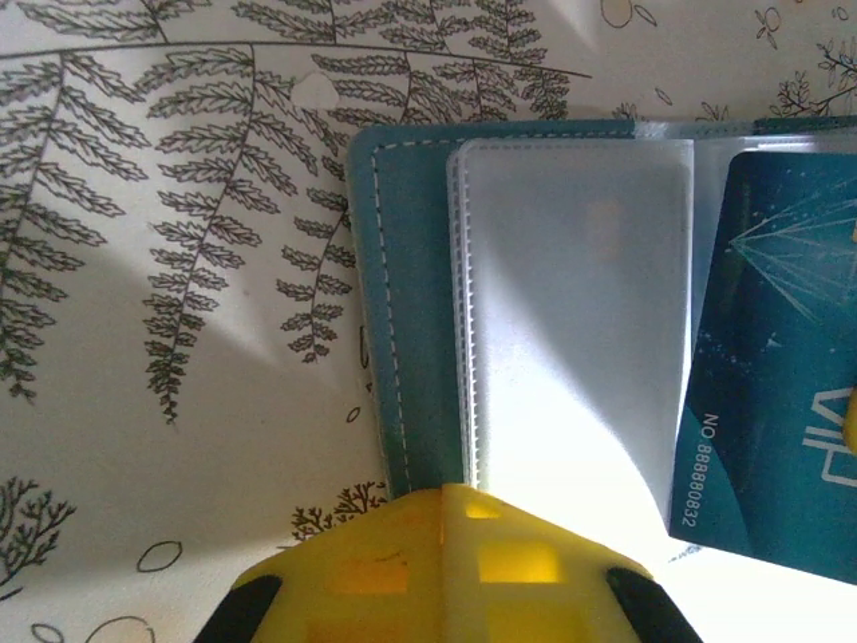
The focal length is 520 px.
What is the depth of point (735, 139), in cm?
10.8
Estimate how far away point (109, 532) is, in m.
0.075
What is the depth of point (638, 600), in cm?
5.7
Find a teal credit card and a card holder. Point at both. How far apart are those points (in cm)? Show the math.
Teal credit card: at (777, 363), depth ≈ 10.2 cm
Card holder: at (403, 296), depth ≈ 8.8 cm
Difference in the image plane ≈ 7.4 cm
Depth difference = 10.2 - 8.8 = 1.4 cm
Straight-line distance = √(difference in the image plane² + depth difference²) = √(7.4² + 1.4²) = 7.5 cm
